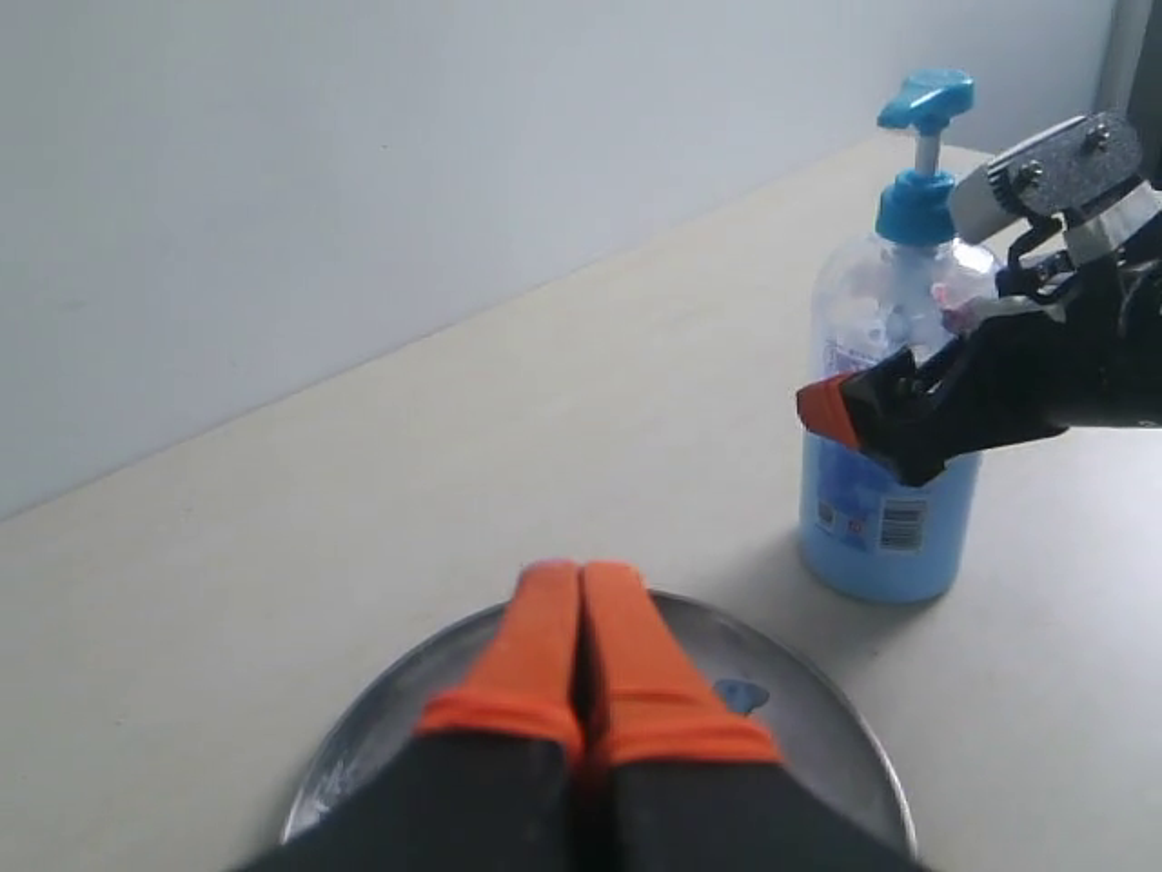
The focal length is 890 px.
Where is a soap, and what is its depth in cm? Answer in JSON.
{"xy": [739, 694], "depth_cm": 42.7}
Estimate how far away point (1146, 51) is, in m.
1.25
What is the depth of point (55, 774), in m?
0.43
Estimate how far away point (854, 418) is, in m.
0.35
